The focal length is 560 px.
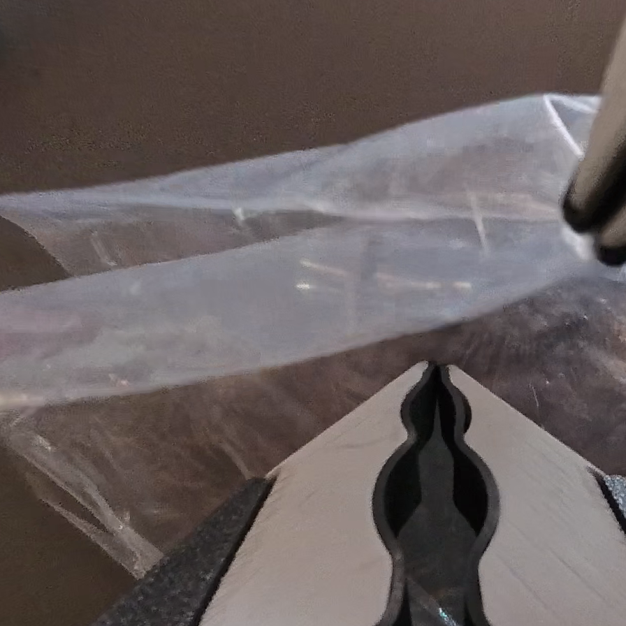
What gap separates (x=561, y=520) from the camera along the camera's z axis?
76 millimetres

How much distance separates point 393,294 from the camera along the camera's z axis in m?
0.16

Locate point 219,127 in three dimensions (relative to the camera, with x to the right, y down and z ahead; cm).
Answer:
(-2.2, -4.7, 17.5)

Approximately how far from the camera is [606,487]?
0.265ft

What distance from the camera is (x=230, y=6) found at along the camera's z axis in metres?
0.19

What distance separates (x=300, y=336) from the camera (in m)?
0.16

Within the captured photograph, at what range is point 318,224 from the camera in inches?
6.48

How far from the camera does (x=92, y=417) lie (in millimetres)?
153

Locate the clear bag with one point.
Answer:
(226,305)

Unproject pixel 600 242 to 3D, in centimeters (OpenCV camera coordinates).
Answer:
(3.8, -0.9, 7.1)

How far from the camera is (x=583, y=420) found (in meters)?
0.14
